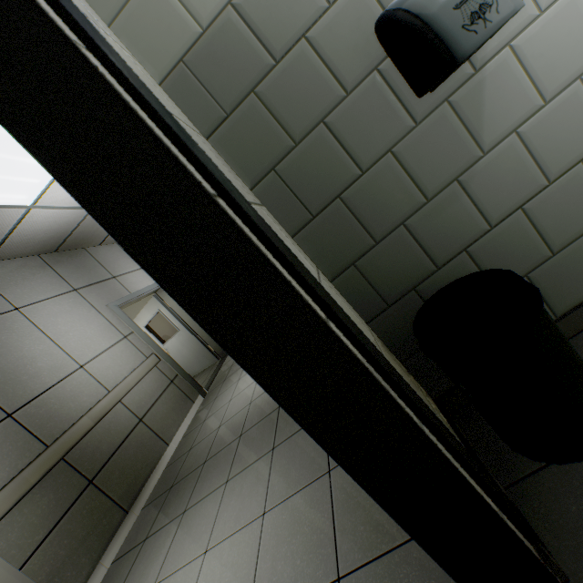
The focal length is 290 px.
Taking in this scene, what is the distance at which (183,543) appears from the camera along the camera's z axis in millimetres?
2072

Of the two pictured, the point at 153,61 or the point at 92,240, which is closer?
the point at 153,61

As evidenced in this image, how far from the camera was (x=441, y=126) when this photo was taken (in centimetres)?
108

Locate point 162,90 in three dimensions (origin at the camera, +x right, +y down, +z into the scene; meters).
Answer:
(-0.48, -0.74, 1.08)

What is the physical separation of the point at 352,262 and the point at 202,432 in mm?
3361

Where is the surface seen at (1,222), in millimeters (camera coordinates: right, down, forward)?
(-3190, -756, 3205)

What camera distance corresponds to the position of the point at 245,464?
232cm

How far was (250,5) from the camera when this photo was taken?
40.0 inches

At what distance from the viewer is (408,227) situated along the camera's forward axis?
1178mm

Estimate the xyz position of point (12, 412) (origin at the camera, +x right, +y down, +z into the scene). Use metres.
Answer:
(-2.68, 1.16, 2.80)

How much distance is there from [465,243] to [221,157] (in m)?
1.03

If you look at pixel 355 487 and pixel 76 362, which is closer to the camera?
pixel 355 487

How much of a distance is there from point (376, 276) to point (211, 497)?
2.21 meters

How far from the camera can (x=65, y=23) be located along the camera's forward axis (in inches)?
20.6

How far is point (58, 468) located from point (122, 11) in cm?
360

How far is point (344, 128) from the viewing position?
1.10m

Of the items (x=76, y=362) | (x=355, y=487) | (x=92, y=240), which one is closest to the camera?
(x=355, y=487)

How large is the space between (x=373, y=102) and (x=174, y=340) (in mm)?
6837

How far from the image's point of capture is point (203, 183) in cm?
55

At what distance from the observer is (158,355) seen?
482 cm

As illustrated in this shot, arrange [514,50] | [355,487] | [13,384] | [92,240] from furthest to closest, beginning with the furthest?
[92,240] → [13,384] → [355,487] → [514,50]

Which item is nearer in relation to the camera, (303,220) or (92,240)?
(303,220)

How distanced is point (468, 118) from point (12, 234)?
4.67 metres
